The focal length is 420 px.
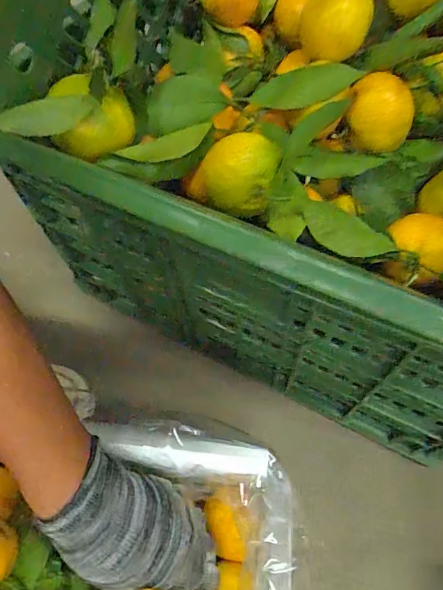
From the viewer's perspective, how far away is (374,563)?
42.0 centimetres

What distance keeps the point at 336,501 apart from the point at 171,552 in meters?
0.233

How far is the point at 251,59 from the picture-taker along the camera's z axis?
14.96 inches

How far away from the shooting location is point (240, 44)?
1.225 feet

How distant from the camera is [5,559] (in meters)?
0.281

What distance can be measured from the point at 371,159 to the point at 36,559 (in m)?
0.396

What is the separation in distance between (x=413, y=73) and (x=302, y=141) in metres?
0.100

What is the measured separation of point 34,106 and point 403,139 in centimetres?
27.2

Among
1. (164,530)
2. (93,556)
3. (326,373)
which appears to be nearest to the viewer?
(93,556)

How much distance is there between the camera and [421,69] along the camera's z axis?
33.0cm

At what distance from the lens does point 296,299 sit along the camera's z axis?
11.51 inches

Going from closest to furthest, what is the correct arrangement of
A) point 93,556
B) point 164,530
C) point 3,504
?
point 93,556, point 164,530, point 3,504

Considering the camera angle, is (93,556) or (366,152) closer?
(93,556)

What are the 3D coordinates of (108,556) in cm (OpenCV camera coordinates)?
(-6.9, 16.0, 25.8)

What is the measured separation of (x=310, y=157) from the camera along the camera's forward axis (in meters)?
0.348

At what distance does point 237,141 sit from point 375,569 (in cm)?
42.4

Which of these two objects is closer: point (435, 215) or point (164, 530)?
point (164, 530)

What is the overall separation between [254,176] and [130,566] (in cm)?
26.8

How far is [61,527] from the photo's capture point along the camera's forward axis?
248 millimetres

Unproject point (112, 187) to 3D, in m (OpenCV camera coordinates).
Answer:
(-0.062, -0.062, 0.241)

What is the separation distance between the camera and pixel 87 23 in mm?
305

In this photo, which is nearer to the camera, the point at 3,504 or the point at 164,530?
the point at 164,530

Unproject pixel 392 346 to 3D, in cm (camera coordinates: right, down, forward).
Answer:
(12.1, 3.7, 29.9)
